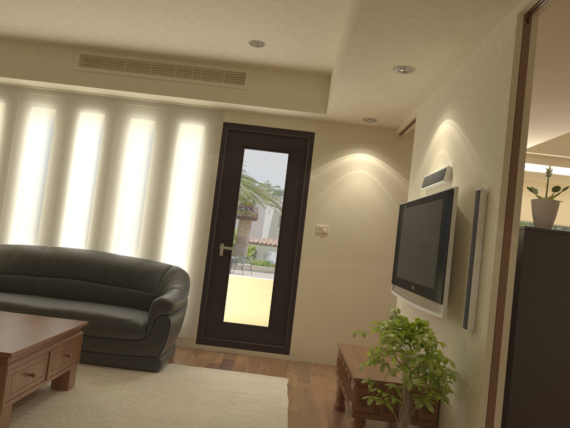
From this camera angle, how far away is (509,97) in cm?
250

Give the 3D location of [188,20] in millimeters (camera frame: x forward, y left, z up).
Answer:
(4163, 814, 1627)

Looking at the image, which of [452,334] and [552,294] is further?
[452,334]

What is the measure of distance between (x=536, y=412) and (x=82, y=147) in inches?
190

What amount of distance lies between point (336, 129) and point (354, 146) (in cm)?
27

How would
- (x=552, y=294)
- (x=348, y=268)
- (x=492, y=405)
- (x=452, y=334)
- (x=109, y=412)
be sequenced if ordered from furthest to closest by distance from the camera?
(x=348, y=268) → (x=109, y=412) → (x=452, y=334) → (x=552, y=294) → (x=492, y=405)

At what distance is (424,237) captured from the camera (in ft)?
11.0

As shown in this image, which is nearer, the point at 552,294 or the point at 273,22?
the point at 552,294

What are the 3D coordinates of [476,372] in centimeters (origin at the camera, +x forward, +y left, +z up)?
(251, -97, -80)

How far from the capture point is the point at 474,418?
2.47 m

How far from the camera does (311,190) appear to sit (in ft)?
17.6

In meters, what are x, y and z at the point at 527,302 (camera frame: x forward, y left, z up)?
(2.69, -1.32, -0.48)

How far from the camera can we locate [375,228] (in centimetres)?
534

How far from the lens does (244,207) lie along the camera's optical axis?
5.41m

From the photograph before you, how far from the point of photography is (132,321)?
168 inches

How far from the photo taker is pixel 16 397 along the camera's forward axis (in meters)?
2.84

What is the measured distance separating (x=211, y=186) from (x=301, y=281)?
1.42 metres

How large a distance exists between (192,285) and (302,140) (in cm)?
197

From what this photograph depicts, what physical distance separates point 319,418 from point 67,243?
10.9 ft

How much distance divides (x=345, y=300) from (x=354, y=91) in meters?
2.24

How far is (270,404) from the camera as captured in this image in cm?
378

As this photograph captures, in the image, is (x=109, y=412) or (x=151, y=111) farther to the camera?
(x=151, y=111)

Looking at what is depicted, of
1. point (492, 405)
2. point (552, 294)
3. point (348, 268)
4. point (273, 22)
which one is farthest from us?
point (348, 268)
